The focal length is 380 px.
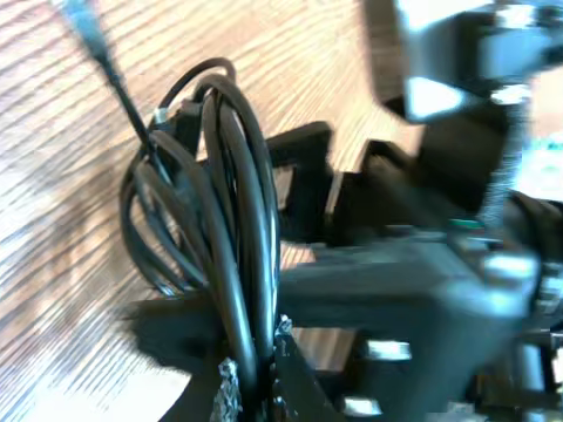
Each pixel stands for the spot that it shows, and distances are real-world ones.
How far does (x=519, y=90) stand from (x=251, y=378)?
0.345 feet

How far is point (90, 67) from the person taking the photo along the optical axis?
241mm

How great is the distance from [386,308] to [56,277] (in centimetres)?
18.5

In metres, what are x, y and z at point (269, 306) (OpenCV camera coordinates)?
(-0.003, 0.021, 0.085)

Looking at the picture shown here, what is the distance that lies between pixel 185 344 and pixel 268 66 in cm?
34.7

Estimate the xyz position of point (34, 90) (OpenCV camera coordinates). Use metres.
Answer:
(-0.142, -0.069, 0.210)

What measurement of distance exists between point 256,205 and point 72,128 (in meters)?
0.18

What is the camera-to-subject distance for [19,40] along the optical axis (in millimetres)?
209

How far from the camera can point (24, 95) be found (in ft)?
0.67

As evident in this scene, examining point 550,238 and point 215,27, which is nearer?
point 550,238

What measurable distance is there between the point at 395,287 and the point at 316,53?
443 mm

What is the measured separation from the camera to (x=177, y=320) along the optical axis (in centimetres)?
9.8

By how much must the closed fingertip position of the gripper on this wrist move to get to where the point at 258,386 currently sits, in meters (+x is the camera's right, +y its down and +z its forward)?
(0.002, 0.002, -0.017)

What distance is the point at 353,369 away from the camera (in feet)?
0.34

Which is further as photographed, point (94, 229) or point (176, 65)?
point (176, 65)

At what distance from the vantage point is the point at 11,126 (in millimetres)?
197

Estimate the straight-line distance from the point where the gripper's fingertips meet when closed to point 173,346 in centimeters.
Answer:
2.4

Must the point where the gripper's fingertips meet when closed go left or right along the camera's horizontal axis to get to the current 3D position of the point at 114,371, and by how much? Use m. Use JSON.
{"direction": "left", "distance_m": 0.091}

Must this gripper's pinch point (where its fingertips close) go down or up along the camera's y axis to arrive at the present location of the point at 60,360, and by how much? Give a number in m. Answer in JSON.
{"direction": "down", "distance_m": 0.045}

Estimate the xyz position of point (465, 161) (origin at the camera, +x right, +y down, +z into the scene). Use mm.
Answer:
(62, -17, 132)

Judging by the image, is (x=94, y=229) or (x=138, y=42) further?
(x=138, y=42)

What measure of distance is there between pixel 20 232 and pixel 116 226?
54 millimetres

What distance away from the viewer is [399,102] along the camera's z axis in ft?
0.40

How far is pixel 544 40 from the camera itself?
10.7cm

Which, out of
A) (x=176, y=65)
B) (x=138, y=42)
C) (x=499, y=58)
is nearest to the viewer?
(x=499, y=58)

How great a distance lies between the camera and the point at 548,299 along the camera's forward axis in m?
0.14

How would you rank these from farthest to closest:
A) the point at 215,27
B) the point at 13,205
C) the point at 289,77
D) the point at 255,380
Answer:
the point at 289,77, the point at 215,27, the point at 13,205, the point at 255,380
